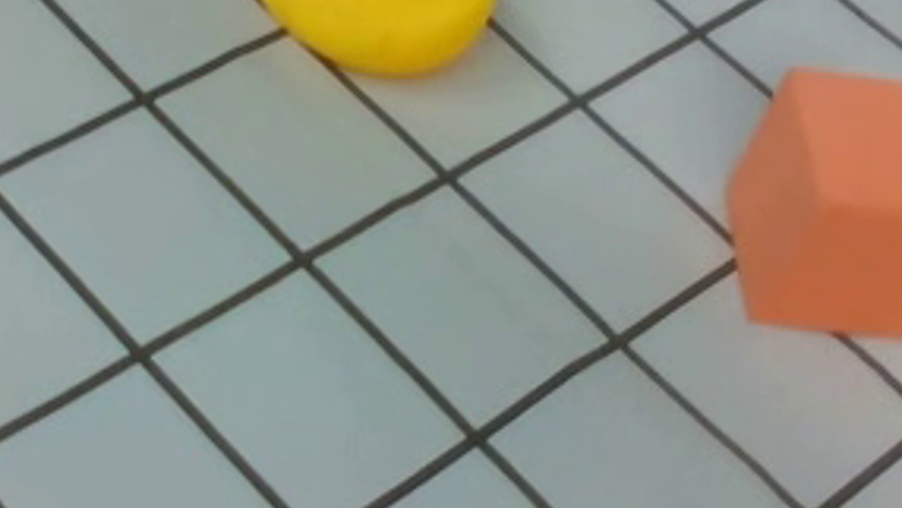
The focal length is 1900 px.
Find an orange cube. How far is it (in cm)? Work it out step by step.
Pixel: (868, 216)
Edge pixels: (851, 333), (879, 79)
Apparent size = √((879 - 851)² + (333 - 79)²) = 256 px
Actual size ≈ 5.0 cm
Distance = focal length · actual size / apparent size = 1900 · 5.0 / 256 = 37.1 cm
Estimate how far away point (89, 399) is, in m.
0.340
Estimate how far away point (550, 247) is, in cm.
38.4
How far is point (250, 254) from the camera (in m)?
0.367
